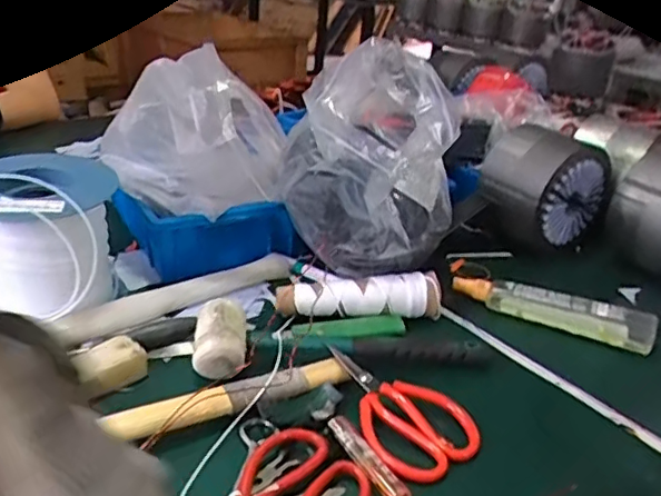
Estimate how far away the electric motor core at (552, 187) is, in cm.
89.5
